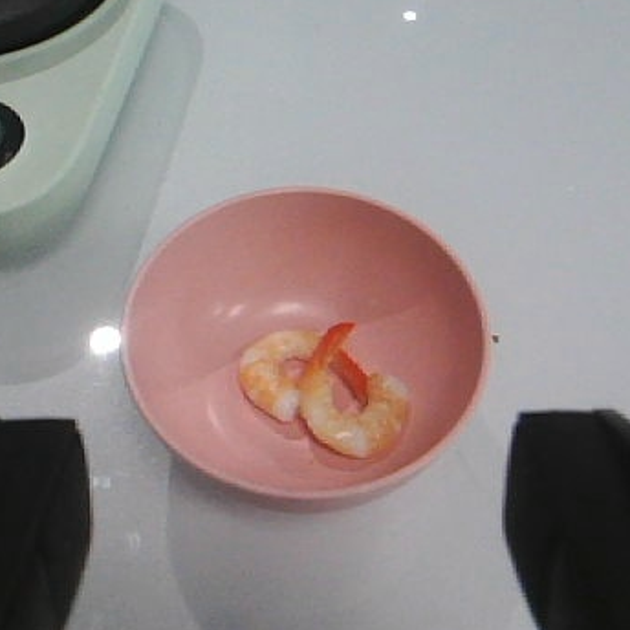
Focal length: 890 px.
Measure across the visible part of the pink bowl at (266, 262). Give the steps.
True size: about 13.1 cm
Edge pixels: (123, 344), (488, 344)
Size in pixels = 488 - 123 = 365 px
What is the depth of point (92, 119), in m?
0.39
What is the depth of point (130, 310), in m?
0.33
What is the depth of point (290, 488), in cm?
33.5
